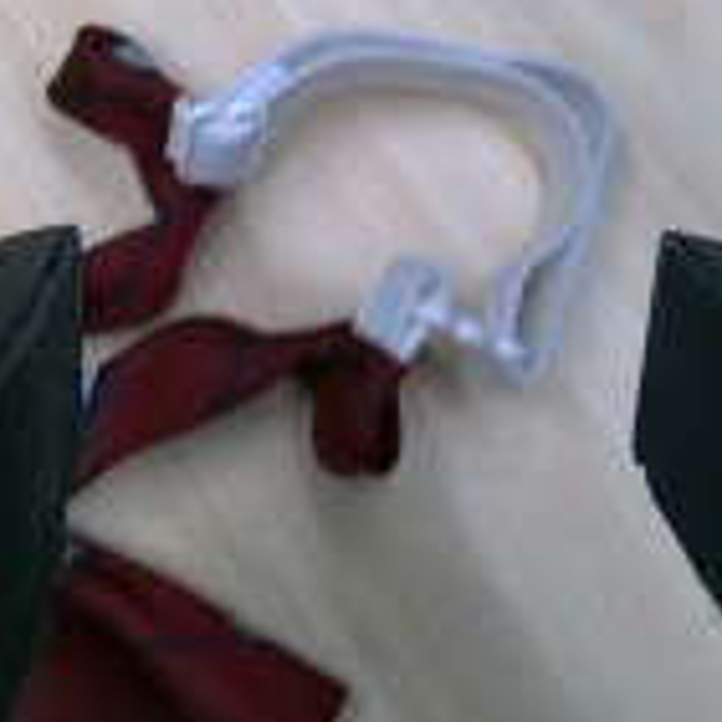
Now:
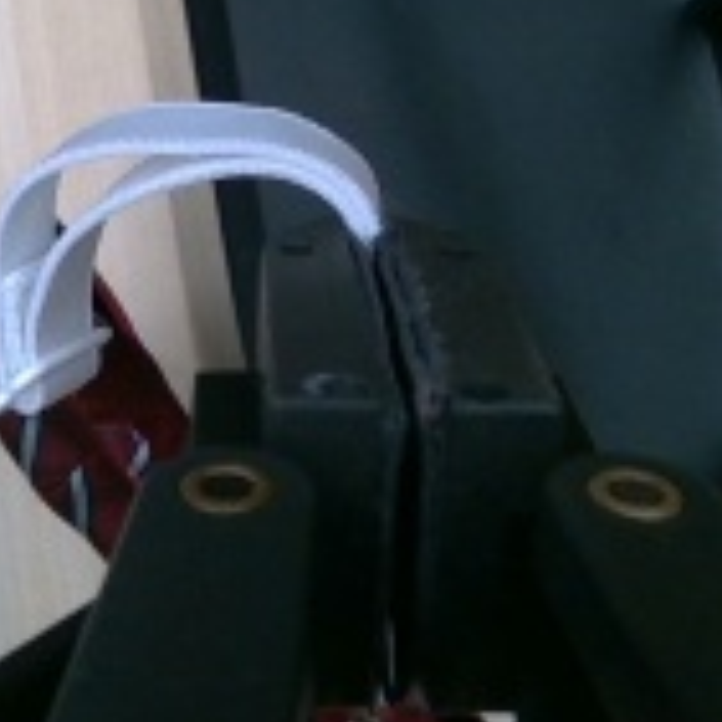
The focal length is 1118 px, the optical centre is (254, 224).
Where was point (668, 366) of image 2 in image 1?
out of view
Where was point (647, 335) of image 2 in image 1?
out of view
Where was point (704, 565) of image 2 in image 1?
on the gripper
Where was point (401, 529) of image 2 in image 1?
on the gripper
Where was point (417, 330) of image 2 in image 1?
on the gripper
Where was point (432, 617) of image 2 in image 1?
on the gripper
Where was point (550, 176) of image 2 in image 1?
out of view
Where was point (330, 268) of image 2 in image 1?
on the gripper
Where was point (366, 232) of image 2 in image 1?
on the gripper
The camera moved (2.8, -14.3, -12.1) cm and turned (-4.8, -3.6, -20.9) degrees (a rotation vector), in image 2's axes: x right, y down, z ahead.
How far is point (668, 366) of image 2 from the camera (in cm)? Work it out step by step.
Same point in image 1: out of view, so can't triangulate
Depth ≈ 29.9 cm
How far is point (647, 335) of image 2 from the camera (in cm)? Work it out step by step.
Same point in image 1: out of view, so can't triangulate
Depth ≈ 30.0 cm
